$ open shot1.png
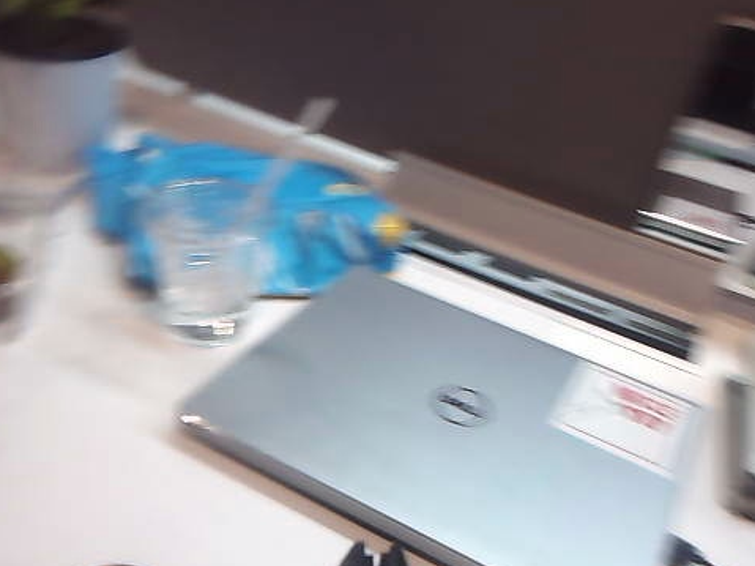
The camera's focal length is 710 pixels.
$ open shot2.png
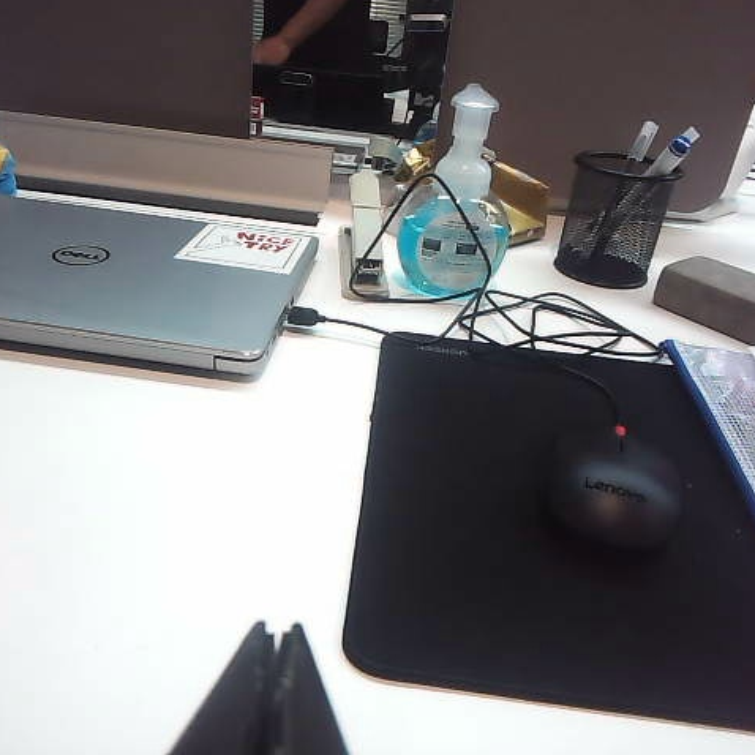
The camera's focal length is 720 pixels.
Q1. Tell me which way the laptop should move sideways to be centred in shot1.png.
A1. left

